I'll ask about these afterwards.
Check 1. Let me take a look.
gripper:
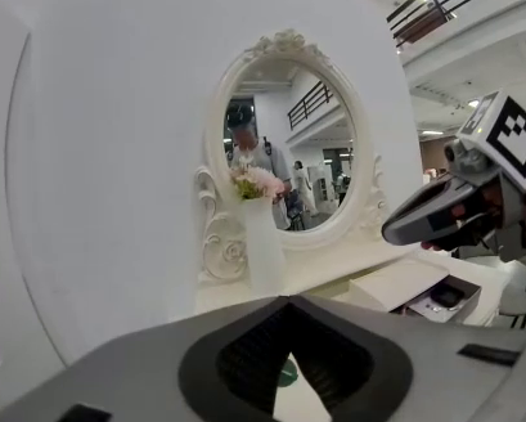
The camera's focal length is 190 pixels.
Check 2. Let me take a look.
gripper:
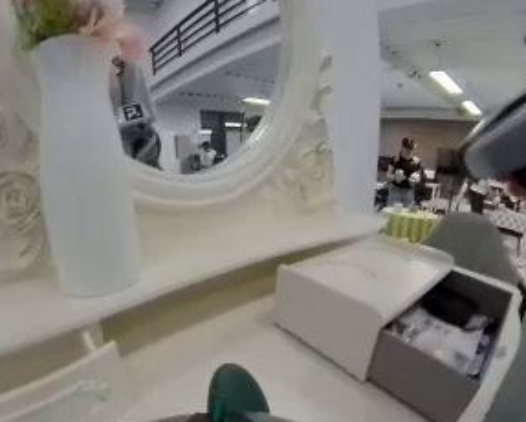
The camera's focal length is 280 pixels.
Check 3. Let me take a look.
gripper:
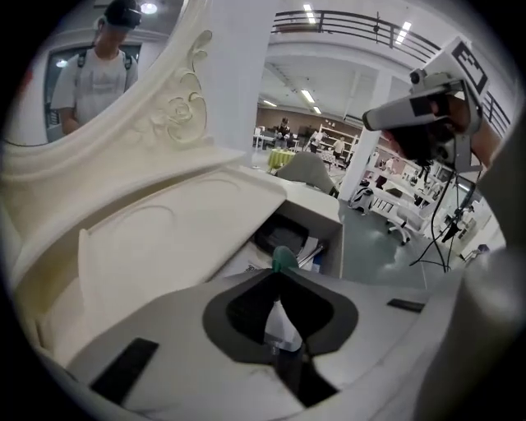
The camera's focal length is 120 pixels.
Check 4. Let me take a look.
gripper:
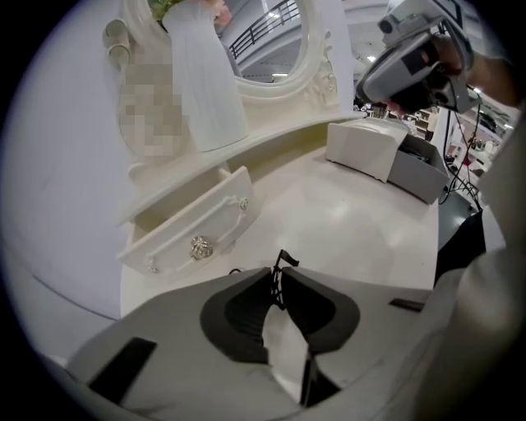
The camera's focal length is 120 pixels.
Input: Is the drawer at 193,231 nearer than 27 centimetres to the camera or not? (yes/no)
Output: Yes.
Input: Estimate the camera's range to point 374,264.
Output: 10.4 centimetres.
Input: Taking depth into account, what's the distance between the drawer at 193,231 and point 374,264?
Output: 19.3 centimetres.
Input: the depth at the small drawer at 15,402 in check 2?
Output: 11.1 centimetres.
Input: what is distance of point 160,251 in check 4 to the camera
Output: 9.5 centimetres.
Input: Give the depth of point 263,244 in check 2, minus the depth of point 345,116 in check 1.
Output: -22.4 centimetres.
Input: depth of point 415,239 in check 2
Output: 270.3 centimetres.
